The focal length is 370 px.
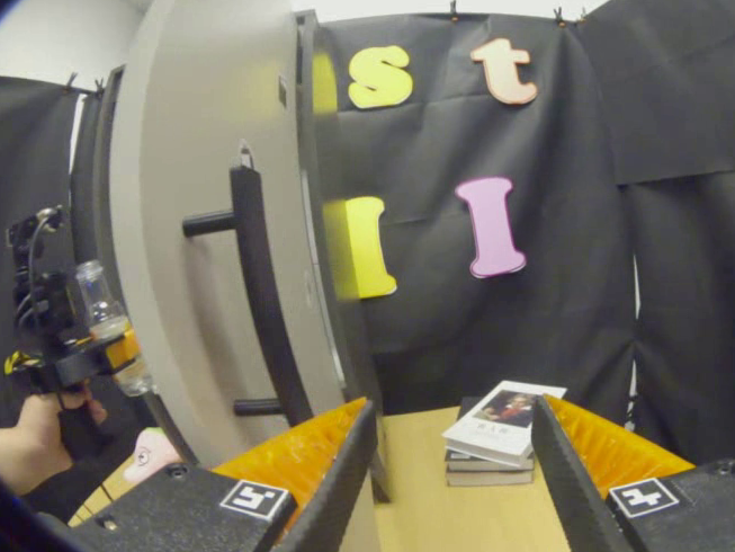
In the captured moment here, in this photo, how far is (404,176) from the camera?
0.99 meters

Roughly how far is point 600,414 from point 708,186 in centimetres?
90.1

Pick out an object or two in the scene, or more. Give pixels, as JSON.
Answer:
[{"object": "cabinet door", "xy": [197, 233]}]

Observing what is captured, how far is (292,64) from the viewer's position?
0.42m

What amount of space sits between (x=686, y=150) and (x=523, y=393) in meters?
0.82

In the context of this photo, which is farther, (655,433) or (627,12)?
(655,433)

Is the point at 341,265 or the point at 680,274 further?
the point at 680,274

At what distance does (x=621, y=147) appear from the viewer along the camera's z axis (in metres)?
0.83

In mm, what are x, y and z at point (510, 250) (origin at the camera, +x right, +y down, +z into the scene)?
(398, -80, 959)

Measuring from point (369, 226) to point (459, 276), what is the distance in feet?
0.96

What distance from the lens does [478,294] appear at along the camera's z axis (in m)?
0.98

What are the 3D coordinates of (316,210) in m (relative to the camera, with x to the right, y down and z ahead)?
(-0.067, -0.094, 0.459)

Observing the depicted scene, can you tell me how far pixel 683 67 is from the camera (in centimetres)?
51.2

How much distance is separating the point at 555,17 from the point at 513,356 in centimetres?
138.4

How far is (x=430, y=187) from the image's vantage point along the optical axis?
985mm

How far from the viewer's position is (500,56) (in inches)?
36.35

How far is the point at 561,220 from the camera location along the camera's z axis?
92.8 centimetres
